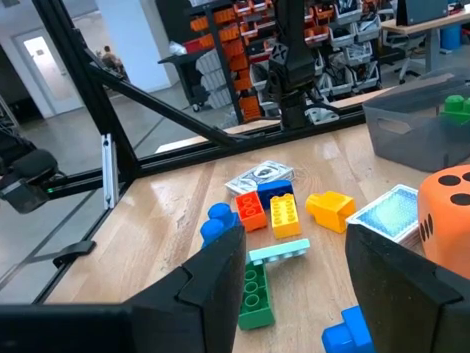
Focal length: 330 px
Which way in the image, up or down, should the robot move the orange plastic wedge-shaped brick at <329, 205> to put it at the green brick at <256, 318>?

down

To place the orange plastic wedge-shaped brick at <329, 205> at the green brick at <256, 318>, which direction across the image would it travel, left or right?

left

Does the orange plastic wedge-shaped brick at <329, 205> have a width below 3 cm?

no

